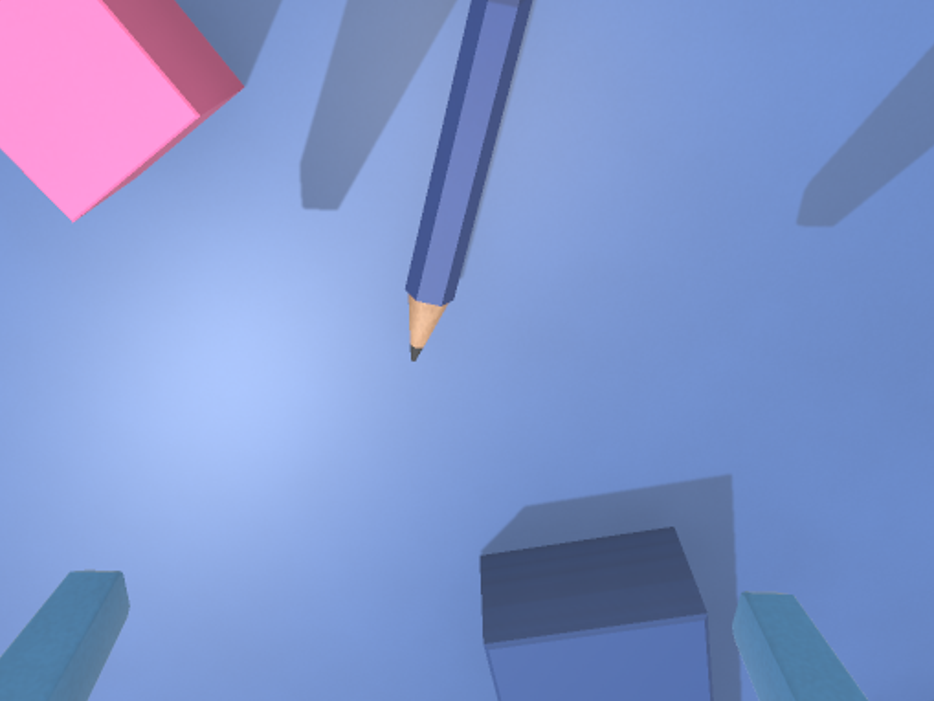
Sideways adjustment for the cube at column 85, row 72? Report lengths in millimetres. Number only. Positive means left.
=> 51
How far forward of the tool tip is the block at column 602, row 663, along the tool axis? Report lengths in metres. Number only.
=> 0.04
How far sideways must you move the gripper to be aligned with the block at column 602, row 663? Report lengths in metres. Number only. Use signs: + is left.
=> -0.04
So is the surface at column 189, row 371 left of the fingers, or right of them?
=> left
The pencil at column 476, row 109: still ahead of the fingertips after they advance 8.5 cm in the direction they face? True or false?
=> false
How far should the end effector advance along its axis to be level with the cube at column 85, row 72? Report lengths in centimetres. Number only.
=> 4
